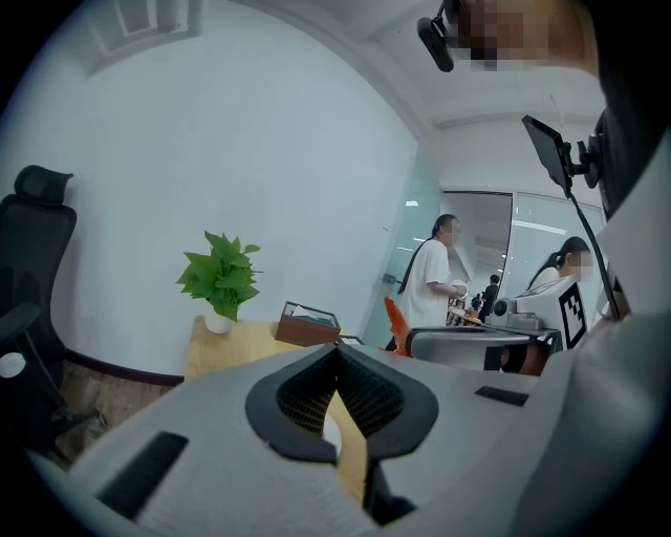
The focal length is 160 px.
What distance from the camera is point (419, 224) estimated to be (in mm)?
1605

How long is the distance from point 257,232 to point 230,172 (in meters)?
0.32

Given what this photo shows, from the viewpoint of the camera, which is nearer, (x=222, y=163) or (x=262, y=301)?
(x=222, y=163)

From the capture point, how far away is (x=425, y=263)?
105.1cm

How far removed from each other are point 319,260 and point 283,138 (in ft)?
2.43

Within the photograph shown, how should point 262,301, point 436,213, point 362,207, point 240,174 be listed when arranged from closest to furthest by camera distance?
1. point 240,174
2. point 262,301
3. point 362,207
4. point 436,213

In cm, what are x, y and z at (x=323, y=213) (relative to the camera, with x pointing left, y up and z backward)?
(7.6, 32.8, -94.7)

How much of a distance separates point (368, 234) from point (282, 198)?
2.307 ft

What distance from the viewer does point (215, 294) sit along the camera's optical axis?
0.28 meters

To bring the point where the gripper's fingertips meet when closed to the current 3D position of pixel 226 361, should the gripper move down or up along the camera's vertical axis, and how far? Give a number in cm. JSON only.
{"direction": "down", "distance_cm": 17.5}

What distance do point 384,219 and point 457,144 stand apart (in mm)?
2037

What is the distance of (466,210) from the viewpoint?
164.2 centimetres

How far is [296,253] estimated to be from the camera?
904 millimetres

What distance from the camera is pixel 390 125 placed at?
1.10m

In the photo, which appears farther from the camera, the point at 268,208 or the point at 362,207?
the point at 362,207

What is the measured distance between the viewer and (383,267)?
1422mm

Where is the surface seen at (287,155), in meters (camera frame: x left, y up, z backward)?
(0.258, 0.597, -0.732)

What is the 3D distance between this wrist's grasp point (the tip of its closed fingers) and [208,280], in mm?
314

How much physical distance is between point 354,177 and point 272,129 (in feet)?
2.00

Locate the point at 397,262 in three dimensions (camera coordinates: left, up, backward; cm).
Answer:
(-61.5, 3.6, -150.3)

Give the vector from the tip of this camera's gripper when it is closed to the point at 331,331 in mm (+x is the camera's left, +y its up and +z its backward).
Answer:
(21, -165, -392)

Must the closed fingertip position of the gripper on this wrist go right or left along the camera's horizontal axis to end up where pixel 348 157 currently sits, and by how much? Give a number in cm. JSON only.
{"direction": "right", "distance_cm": 8.0}

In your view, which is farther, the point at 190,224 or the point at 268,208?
the point at 268,208

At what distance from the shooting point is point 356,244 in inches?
46.10

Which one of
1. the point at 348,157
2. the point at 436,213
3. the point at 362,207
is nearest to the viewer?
the point at 348,157

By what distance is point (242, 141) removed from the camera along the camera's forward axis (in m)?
0.58

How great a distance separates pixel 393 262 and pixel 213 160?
152.1cm
